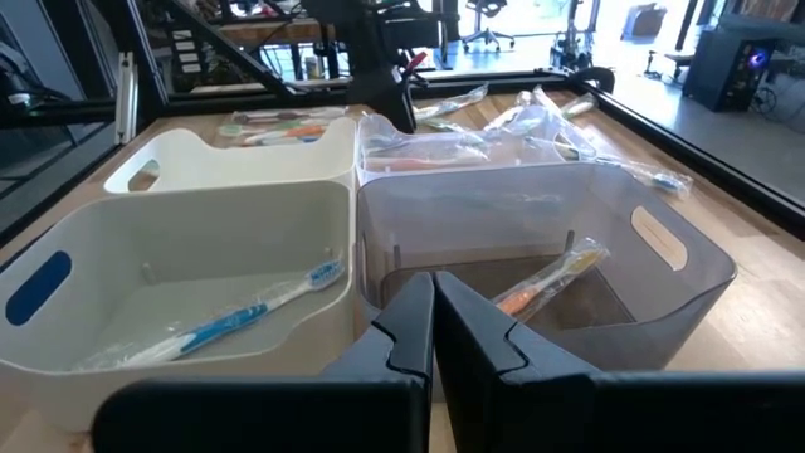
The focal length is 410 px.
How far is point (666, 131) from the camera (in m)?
0.532
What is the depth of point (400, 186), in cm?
30.6
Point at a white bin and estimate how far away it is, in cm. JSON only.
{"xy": [196, 165], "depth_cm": 41.6}
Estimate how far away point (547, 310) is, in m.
0.296
